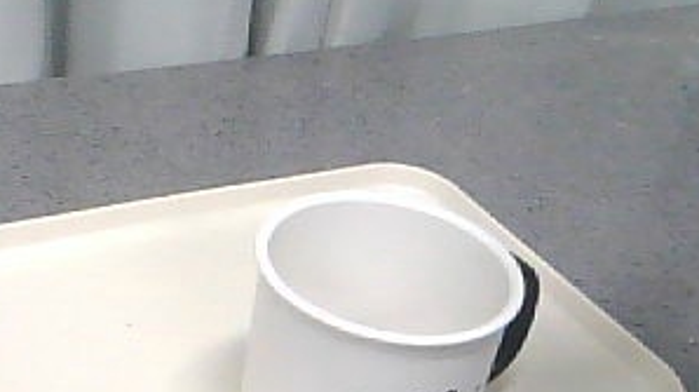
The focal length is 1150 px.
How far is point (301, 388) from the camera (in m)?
0.387
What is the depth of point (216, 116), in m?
0.662
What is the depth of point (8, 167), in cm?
58.7
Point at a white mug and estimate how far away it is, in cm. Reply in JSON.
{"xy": [392, 306], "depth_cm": 45.2}
